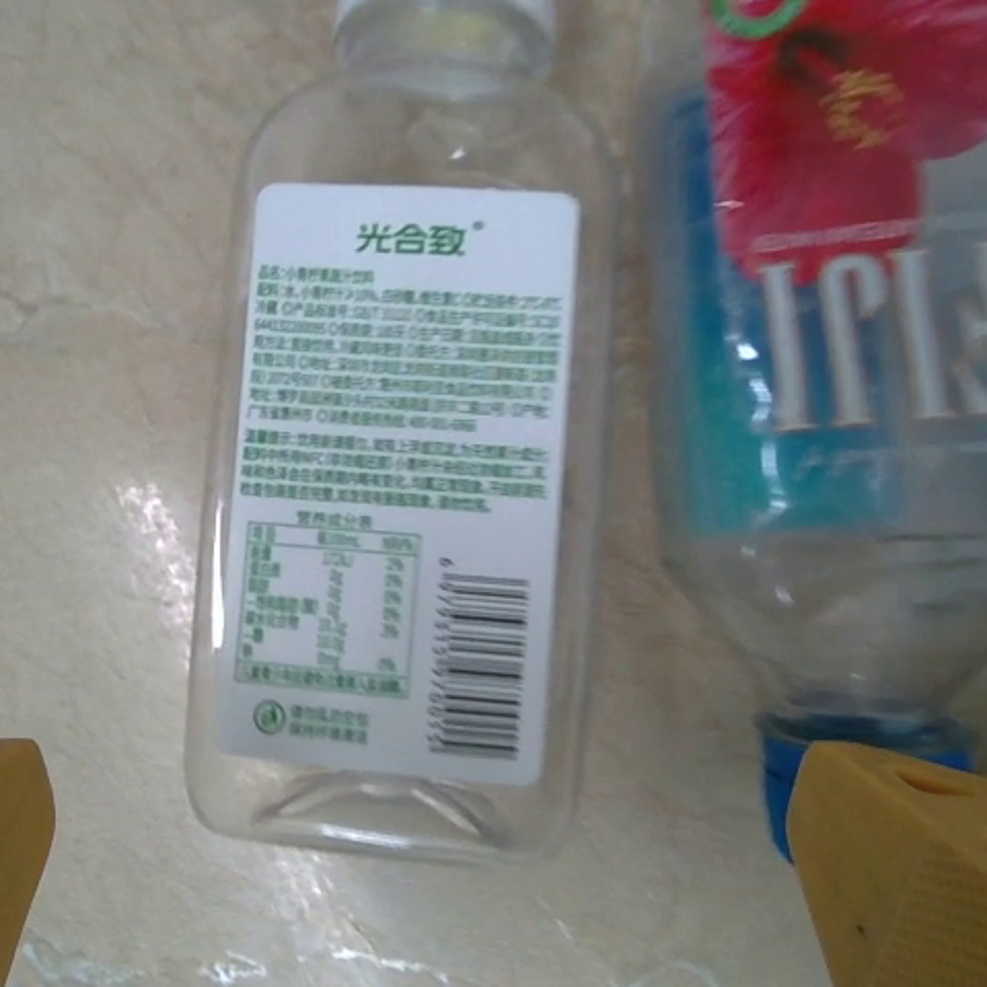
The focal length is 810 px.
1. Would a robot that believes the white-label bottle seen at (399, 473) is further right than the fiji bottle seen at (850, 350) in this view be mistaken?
yes
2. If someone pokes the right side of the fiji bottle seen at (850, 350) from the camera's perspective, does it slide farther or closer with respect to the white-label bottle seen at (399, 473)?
closer
